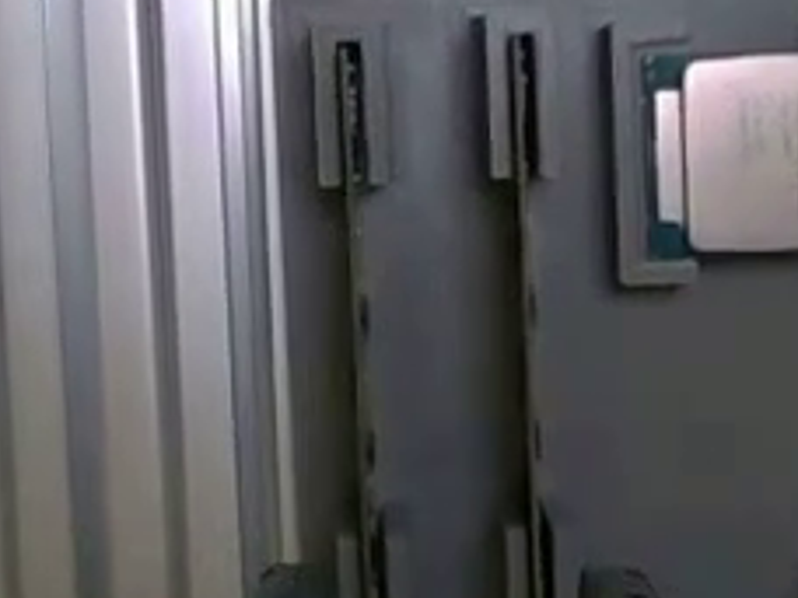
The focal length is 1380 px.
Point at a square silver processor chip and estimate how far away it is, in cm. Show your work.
Pixel: (775, 134)
Opposite edges: (773, 57), (773, 250)
Apparent span = 250 - 57 = 193 px
Actual span ≈ 4.1 cm
Distance from the camera = focal length × actual span / apparent span = 1380 × 4.1 / 193 = 29.3 cm
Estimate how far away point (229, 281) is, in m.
0.319
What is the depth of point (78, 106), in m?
0.317
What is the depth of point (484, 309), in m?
0.312
